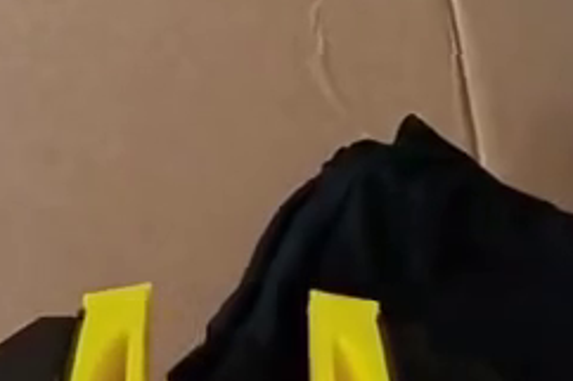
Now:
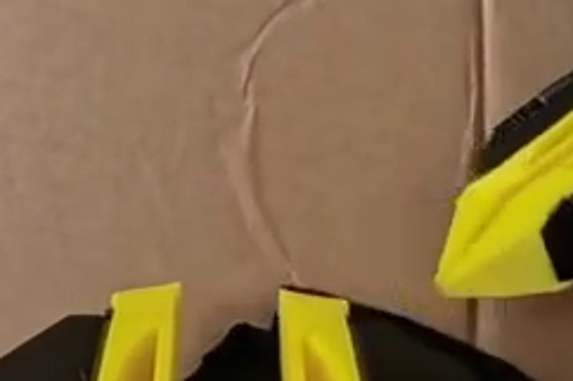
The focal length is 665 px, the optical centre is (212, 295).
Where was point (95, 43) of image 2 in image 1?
out of view
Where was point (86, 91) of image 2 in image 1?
[216, 19]
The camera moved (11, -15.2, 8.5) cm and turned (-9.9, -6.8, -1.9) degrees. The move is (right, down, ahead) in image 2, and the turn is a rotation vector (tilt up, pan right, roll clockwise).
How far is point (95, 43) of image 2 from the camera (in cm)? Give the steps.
In image 1: out of view, so can't triangulate
Depth ≈ 28.4 cm
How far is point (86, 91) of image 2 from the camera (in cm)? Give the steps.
In image 1: (216, 19)
Lens distortion: too large to triangulate
Depth ≈ 27.8 cm
